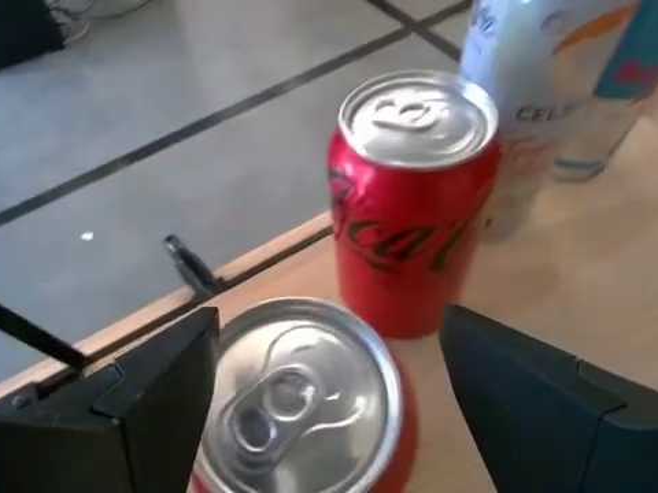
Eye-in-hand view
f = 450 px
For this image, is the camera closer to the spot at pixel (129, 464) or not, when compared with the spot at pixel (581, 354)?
Yep
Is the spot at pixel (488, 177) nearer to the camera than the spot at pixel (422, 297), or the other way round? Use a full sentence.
The spot at pixel (422, 297) and the spot at pixel (488, 177) differ in depth, and the closer of them is the spot at pixel (488, 177).
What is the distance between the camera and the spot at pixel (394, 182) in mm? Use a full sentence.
From the lens, the spot at pixel (394, 182) is about 153 millimeters away.
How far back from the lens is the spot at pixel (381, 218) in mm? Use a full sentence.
From the lens, the spot at pixel (381, 218) is about 161 millimeters away.
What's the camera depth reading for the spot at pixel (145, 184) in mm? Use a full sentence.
In camera coordinates, the spot at pixel (145, 184) has a depth of 1621 millimeters.
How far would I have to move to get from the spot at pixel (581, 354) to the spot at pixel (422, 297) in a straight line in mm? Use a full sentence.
The spot at pixel (422, 297) lies at a distance from the spot at pixel (581, 354) of about 98 millimeters.
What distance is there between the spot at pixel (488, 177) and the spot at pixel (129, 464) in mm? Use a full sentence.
A straight line from the spot at pixel (488, 177) to the spot at pixel (129, 464) would be 142 millimeters long.
